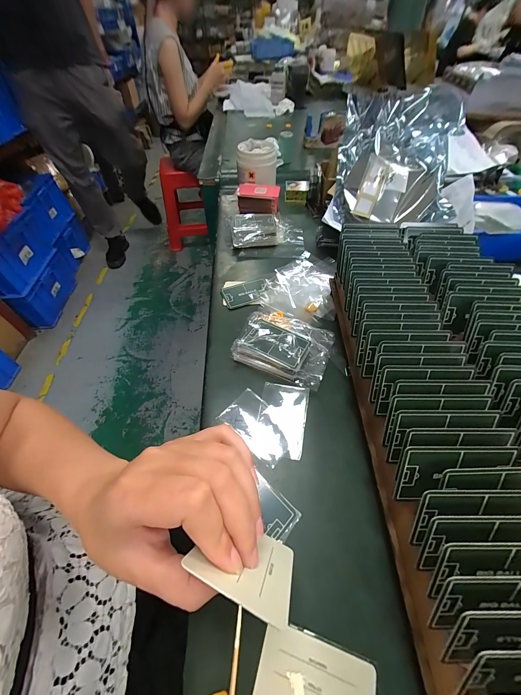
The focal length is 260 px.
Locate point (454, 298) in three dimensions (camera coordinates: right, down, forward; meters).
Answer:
(0.219, -0.055, 0.292)

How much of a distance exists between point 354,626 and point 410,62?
203.5 cm

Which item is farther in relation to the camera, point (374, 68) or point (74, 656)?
point (374, 68)

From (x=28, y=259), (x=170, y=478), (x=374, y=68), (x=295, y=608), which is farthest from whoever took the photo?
(x=28, y=259)

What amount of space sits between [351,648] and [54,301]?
180.7 centimetres

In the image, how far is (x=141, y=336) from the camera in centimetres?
136.6

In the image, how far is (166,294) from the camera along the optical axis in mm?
1581

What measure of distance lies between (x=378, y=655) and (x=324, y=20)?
2.945 m

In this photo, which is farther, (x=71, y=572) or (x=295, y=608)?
(x=71, y=572)

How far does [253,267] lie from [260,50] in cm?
213.8

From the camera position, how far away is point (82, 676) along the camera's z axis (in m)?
0.240

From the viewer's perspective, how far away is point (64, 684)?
23.0cm

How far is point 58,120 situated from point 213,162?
1.157m

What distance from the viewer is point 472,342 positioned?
27.1 centimetres

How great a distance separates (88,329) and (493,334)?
1652 mm

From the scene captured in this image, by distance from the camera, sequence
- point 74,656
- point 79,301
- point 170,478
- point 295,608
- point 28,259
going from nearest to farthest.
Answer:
point 170,478, point 295,608, point 74,656, point 28,259, point 79,301

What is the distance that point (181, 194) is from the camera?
6.519 ft

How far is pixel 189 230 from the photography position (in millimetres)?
1811

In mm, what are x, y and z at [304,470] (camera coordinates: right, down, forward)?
(49, 134, 283)

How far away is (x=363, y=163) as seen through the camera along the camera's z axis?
512 mm

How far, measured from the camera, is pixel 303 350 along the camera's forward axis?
345 millimetres

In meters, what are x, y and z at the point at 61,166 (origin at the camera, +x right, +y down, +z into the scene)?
(-1.065, -0.968, 1.384)

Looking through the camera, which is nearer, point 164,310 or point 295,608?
point 295,608
